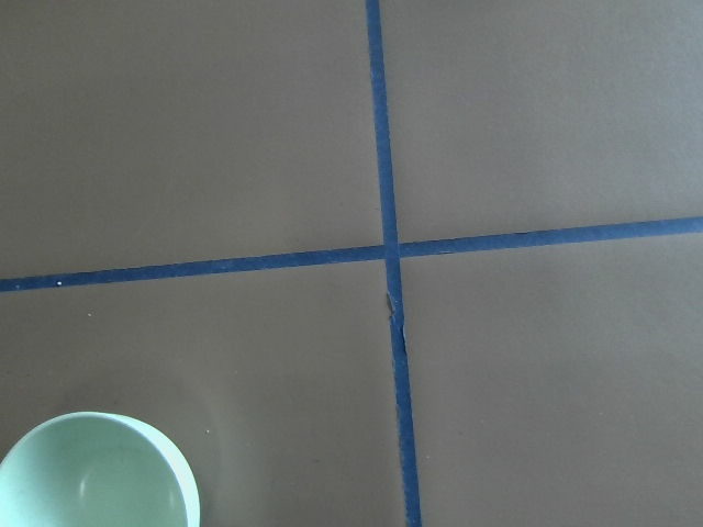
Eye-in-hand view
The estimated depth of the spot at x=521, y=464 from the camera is 33.0 centimetres.
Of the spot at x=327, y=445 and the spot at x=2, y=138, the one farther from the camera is the spot at x=2, y=138.
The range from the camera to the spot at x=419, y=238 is 35.6 centimetres.
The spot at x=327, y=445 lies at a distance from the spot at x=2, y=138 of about 35.2 centimetres.
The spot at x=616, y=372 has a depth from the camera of 33.0 centimetres.
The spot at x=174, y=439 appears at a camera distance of 36.1 centimetres.
